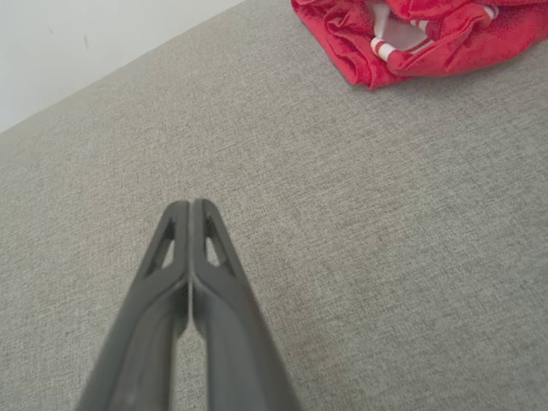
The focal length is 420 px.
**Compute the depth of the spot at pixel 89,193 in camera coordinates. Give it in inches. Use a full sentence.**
In camera coordinates, the spot at pixel 89,193 has a depth of 10.2 in.

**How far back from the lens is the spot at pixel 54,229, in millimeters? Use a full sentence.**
The z-distance from the camera to the spot at pixel 54,229 is 247 mm.

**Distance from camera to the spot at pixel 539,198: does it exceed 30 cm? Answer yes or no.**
No.

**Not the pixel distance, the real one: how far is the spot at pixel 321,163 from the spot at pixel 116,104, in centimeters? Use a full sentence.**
Measured in 3D, the distance from the spot at pixel 321,163 to the spot at pixel 116,104 is 21.4 cm.

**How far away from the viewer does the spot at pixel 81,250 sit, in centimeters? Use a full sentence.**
The spot at pixel 81,250 lies at roughly 22.6 cm from the camera.

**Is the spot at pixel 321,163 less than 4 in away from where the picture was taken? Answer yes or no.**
No.

